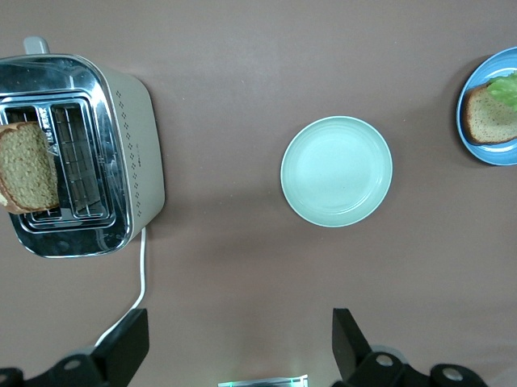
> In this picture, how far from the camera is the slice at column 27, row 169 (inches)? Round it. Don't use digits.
fourteen inches
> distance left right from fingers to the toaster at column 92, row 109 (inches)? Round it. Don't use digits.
left: seven inches
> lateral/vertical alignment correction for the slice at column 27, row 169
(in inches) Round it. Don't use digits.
left: ten inches; up: three inches
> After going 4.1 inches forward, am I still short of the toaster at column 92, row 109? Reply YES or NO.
YES
